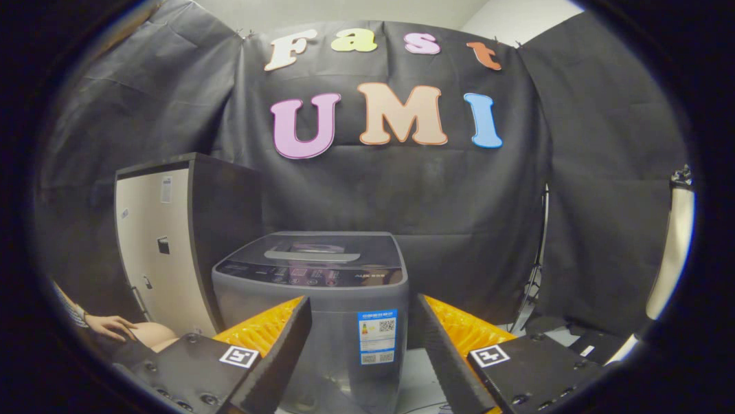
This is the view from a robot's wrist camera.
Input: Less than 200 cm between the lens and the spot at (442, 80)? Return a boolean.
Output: true
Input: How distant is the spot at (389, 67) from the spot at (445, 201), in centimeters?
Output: about 68.6 cm
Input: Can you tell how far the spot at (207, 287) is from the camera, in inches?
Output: about 12.4 in
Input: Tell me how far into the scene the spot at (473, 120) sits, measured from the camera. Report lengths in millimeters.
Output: about 779 mm
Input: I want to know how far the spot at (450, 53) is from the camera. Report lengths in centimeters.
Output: about 77.3 cm
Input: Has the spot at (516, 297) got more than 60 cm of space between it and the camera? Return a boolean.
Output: true
